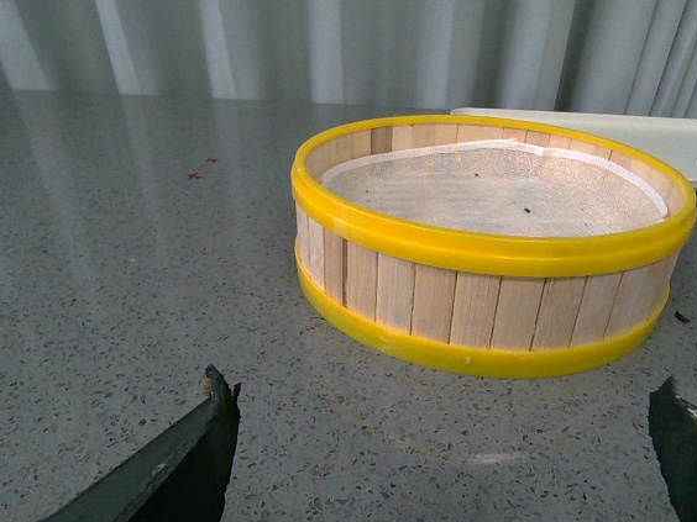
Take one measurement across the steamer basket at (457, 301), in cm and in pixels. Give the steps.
Physical span: about 18.2 cm
Edge pixels: (297, 227), (673, 266)
Apparent span = sqrt((673 - 297)^2 + (266 - 227)^2) = 378 px
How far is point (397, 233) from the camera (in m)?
0.200
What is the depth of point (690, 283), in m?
0.309
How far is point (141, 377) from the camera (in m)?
0.213
